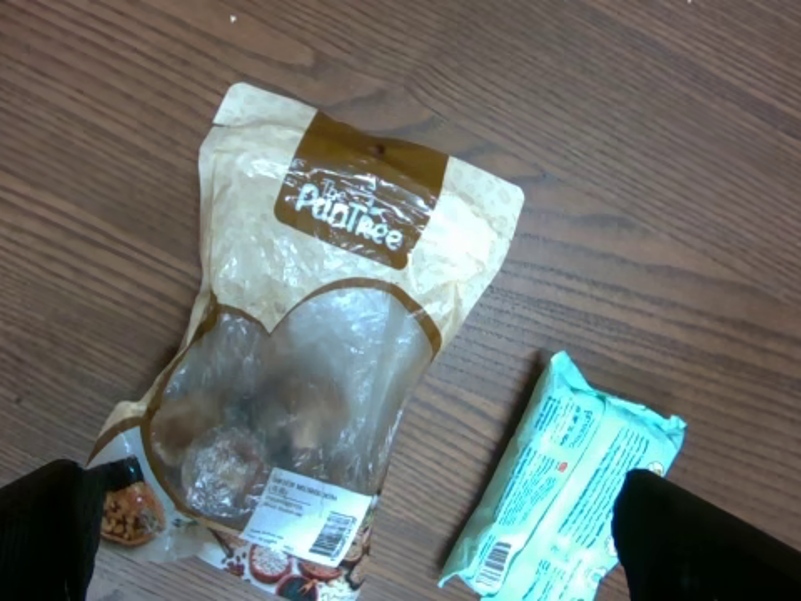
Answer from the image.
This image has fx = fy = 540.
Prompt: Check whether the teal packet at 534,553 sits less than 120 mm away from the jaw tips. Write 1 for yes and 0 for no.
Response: 0

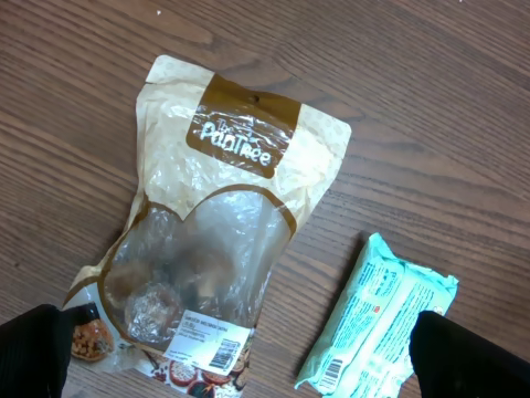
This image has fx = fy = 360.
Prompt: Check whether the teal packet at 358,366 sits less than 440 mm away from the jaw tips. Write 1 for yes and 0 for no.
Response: 1

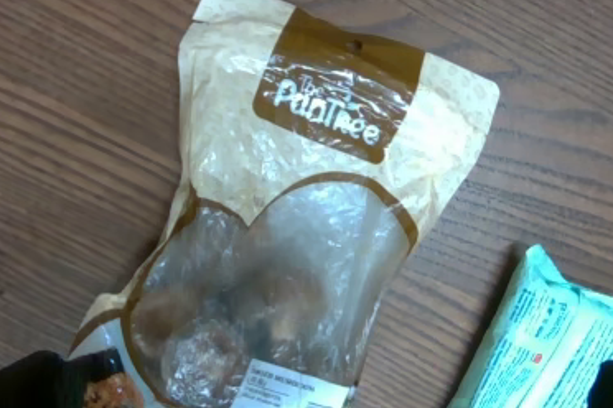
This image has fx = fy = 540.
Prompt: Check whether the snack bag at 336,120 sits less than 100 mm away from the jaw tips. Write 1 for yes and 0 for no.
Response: 0

